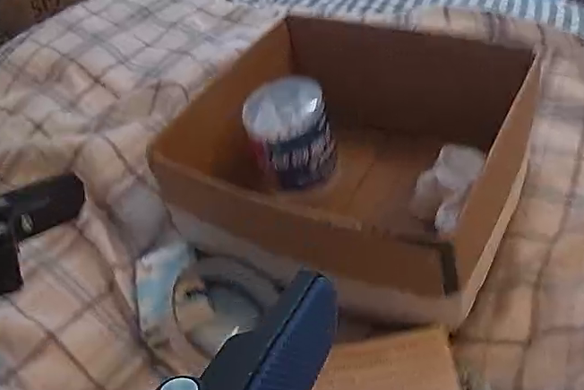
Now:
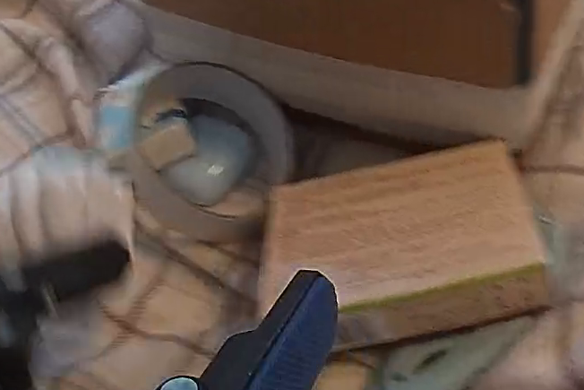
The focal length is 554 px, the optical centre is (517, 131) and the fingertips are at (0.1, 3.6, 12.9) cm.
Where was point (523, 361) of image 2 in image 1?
out of view
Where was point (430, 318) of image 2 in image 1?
out of view
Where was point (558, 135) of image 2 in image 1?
[490, 313]
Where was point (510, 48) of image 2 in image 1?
[440, 276]
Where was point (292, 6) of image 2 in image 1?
[281, 231]
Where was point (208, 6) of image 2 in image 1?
[217, 215]
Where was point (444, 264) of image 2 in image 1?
out of view
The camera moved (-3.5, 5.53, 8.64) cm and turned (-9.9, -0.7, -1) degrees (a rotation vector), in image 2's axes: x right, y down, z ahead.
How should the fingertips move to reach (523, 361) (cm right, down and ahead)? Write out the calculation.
In image 1: out of view, so can't triangulate
Estimated depth ~ 18.6 cm
Right of the camera ~ 0.2 cm
Down from the camera ~ 8.2 cm
Offset = (right, down, depth) - fingertips = (0.2, 8.2, 18.6) - (0.1, 3.6, 12.9) = (0.1, 4.6, 5.7) cm
Between the fingers? no
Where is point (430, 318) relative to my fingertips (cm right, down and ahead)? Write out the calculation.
In image 1: out of view, so can't triangulate
Estimated depth ~ 18.6 cm
Right of the camera ~ -3.1 cm
Down from the camera ~ 6.6 cm
Offset = (right, down, depth) - fingertips = (-3.1, 6.6, 18.6) - (0.1, 3.6, 12.9) = (-3.2, 3.0, 5.7) cm
Between the fingers? no
